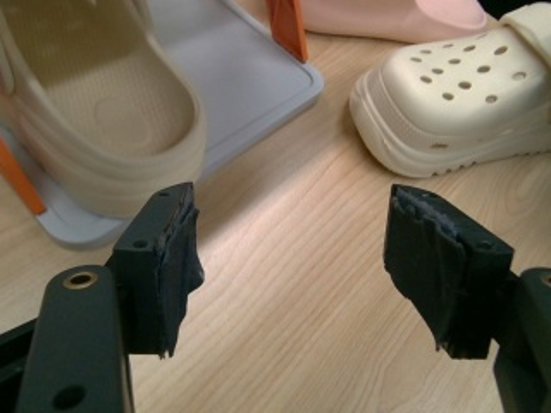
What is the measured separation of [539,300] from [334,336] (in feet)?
0.561

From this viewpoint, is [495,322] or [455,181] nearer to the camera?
[495,322]

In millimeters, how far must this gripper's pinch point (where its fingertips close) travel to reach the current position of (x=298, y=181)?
164

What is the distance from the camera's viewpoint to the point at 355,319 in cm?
23.3

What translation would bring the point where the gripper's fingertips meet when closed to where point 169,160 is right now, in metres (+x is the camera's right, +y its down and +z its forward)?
(-0.057, -0.025, 0.072)

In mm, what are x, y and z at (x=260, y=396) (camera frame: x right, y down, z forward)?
(-8, 100, 196)

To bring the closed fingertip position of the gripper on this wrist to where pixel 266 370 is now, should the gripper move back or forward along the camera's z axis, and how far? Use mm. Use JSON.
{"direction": "forward", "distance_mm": 91}

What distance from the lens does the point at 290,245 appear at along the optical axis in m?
0.246

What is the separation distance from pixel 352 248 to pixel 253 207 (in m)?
0.073

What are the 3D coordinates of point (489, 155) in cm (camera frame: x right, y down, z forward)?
(18.3, -4.3, 32.8)

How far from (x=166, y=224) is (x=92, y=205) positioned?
0.139m

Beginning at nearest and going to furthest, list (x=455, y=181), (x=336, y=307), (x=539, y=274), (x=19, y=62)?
(x=539, y=274) < (x=19, y=62) < (x=336, y=307) < (x=455, y=181)

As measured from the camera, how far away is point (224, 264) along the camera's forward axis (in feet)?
0.744

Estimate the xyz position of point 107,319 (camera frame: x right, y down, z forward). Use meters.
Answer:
(-0.027, 0.018, 0.059)

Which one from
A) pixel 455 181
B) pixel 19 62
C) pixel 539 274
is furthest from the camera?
pixel 455 181

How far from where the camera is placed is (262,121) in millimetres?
280

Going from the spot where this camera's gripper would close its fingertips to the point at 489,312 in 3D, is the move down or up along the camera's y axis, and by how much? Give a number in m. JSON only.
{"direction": "down", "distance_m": 0.019}

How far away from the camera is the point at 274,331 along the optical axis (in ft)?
0.706

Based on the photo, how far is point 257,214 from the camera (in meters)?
0.251

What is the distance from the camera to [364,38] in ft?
1.274

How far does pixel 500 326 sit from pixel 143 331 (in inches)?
2.85

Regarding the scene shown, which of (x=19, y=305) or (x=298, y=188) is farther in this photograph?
(x=298, y=188)

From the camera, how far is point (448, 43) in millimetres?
306

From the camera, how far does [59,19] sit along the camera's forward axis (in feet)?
0.735

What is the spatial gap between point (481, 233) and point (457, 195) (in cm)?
25.4

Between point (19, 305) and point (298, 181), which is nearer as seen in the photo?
point (19, 305)

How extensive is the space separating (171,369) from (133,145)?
12.2cm
